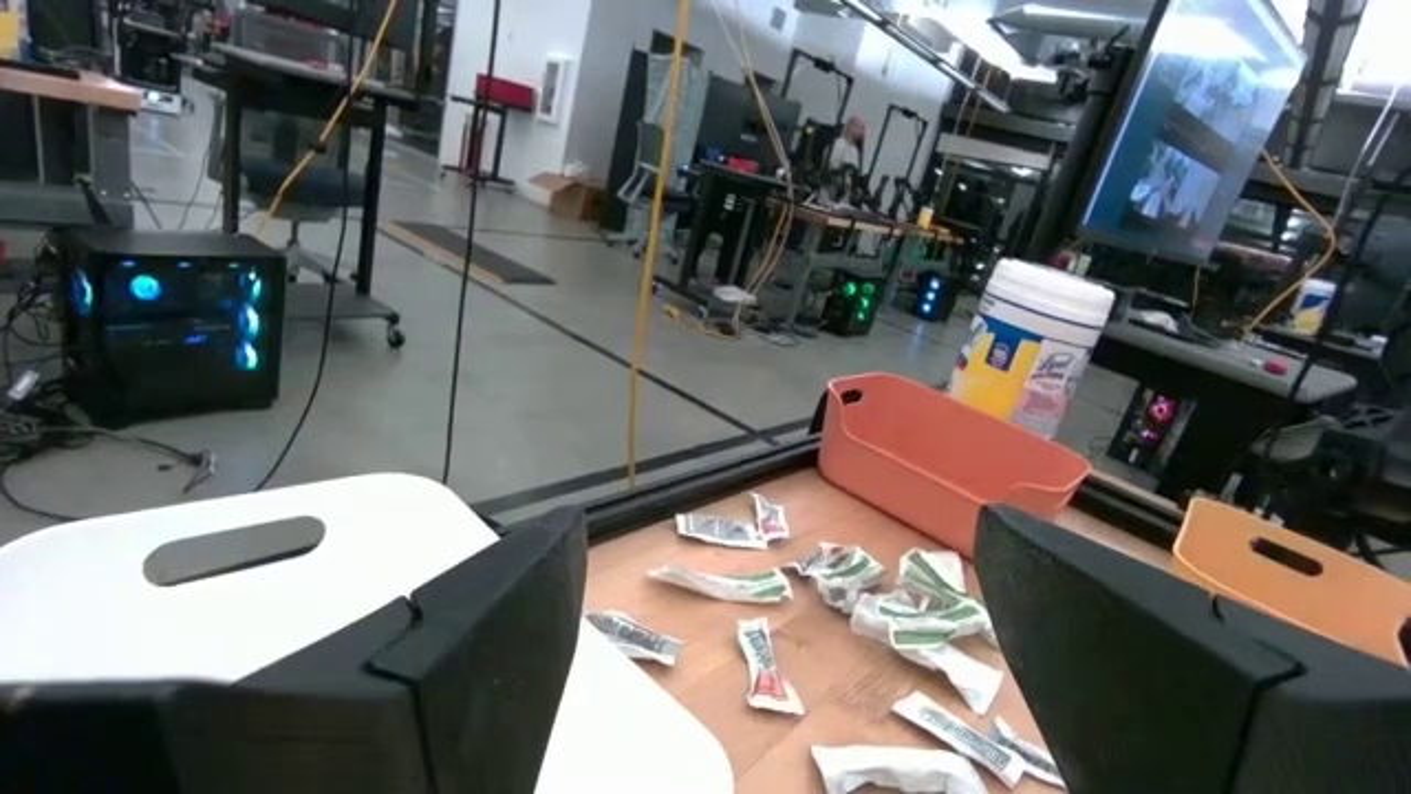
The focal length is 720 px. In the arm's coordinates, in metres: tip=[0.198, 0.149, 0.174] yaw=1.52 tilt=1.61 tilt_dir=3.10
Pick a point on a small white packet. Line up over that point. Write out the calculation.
Small white packet: pixel (918, 709)
Spot straight below the gripper: below the picture
Error right in the picture: about 0.135 m
Error up in the picture: about 0.189 m
Picture right, in the arm's axes = (cos(yaw), sin(yaw)) = (cos(1.52), sin(1.52)) = (0.051, 0.999)
Picture up, in the arm's axes = (-sin(yaw), cos(yaw)) = (-0.999, 0.051)
Move = error right * picture right + error up * picture up = 0.135 * (0.051, 0.999) + 0.189 * (-0.999, 0.051) = (-0.182, 0.145) m
Goal = tip + move = (0.198, 0.149) + (-0.182, 0.145) = (0.016, 0.294) m
Distance to move = sqrt((-0.182)^2 + 0.145^2) = 0.233 m
Lined up before the move (within 0.02 m)? 0.233 >= 0.02, so no
